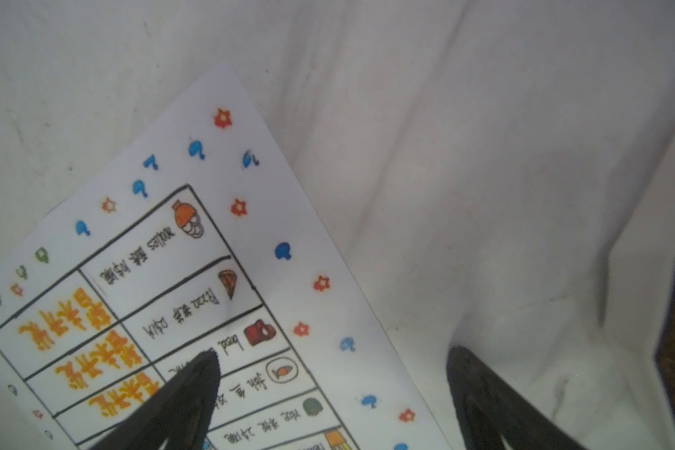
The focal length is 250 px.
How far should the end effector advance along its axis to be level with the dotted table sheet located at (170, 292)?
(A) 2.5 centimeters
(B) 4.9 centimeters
(A) 2.5 centimeters
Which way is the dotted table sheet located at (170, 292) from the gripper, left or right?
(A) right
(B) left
(B) left
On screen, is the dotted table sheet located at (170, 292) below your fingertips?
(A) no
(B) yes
(A) no
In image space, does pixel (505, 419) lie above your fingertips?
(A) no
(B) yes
(A) no
